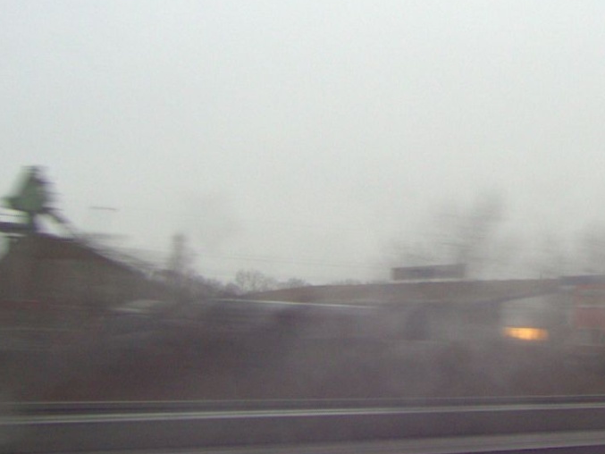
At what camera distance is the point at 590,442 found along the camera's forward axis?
7378mm

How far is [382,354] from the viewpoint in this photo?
2309 centimetres

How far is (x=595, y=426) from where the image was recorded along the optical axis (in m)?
7.25

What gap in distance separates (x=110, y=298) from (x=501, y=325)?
14594mm

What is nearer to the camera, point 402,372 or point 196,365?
point 196,365

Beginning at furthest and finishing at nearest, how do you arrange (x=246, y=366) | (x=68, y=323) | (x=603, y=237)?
1. (x=603, y=237)
2. (x=68, y=323)
3. (x=246, y=366)

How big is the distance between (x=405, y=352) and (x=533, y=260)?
39.7ft

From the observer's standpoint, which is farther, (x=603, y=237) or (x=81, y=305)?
(x=603, y=237)

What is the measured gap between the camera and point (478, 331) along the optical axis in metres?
31.3

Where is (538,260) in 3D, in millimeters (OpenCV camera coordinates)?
(9210, 1209, 33694)

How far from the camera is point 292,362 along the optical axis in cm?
2138

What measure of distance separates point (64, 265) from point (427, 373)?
10.7 meters

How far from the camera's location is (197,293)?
2619 cm

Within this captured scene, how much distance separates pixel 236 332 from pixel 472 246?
354 inches

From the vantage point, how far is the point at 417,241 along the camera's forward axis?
99.9 feet

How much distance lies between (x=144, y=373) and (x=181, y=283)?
5421mm

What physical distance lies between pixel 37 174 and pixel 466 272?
4235cm

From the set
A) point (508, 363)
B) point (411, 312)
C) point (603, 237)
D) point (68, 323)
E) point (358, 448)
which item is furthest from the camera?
point (603, 237)

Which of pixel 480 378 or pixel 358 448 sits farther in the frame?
pixel 480 378

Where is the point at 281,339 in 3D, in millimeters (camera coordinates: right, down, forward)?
(-477, 2658, 21743)

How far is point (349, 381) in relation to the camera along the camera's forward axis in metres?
21.7

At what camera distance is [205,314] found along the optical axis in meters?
26.2

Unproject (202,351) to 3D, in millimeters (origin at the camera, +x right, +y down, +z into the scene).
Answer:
(-2590, 3147, 23246)
